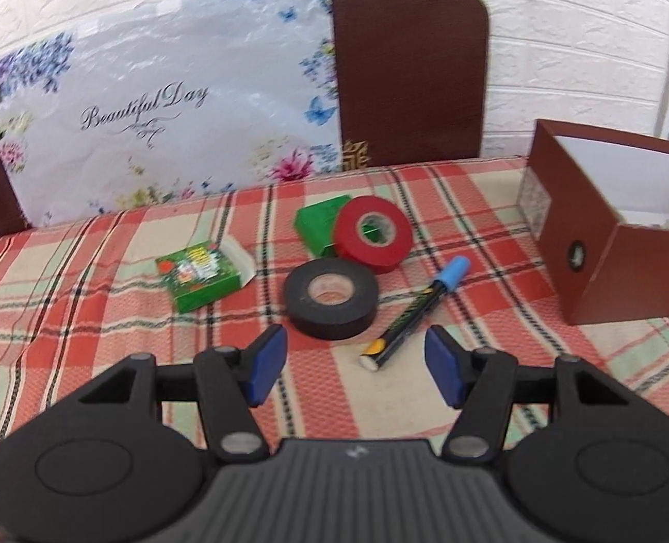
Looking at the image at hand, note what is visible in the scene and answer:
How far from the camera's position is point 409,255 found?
339 millimetres

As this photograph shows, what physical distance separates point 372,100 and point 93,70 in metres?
0.334

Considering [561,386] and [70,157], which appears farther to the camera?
[70,157]

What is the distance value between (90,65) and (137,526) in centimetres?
46.1

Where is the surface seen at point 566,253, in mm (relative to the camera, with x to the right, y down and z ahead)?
(185, -12, 268)

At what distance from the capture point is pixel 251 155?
437 mm

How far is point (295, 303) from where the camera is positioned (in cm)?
27.8

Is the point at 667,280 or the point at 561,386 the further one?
the point at 667,280

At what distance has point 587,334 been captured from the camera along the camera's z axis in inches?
9.91

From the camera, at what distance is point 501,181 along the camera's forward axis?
412 millimetres

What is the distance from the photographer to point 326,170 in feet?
1.531

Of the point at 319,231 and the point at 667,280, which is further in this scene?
the point at 319,231

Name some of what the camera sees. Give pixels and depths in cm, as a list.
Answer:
- marker (419, 311): 27.0 cm
- box (658, 267): 20.6 cm

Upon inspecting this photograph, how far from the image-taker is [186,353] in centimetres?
26.0

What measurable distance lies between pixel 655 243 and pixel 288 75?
1.272 ft

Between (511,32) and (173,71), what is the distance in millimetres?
431

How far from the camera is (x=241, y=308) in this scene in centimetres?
29.4

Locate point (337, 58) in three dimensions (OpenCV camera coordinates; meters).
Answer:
(0.001, -0.237, 0.384)
